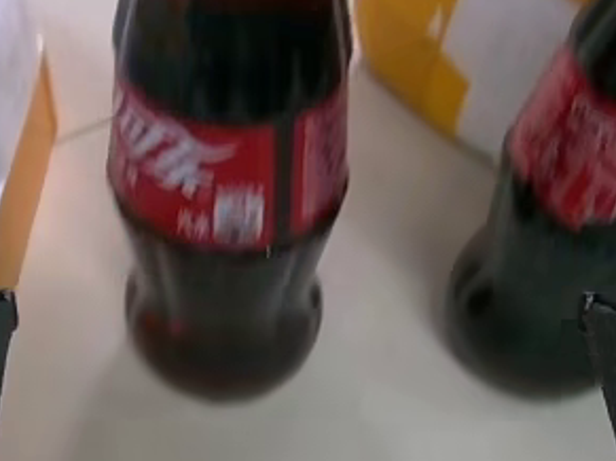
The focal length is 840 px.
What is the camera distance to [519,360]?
0.24 m

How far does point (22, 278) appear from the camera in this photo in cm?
25.1

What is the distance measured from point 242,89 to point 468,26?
138 mm

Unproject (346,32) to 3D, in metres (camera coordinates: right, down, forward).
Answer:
(0.007, -0.039, 0.167)

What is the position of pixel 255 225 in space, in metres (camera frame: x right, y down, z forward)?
(-0.012, -0.001, 0.179)

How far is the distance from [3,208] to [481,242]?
14.1cm

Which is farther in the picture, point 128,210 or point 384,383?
point 384,383

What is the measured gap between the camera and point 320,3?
15.5cm

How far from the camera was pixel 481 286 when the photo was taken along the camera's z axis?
247 mm

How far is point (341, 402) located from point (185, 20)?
0.415ft

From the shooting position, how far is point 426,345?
0.25 metres

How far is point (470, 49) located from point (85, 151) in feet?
0.43

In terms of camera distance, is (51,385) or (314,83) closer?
(314,83)

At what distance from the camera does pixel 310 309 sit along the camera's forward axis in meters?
0.24

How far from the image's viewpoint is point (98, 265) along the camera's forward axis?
25.6 cm

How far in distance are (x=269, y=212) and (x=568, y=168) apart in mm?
72

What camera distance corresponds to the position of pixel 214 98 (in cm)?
15.7

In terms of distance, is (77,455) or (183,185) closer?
(183,185)

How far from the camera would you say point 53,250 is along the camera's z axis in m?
0.26

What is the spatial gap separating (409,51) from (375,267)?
0.278 feet

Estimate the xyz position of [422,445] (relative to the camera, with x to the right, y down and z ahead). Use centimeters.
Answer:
(3.1, 5.9, 23.2)
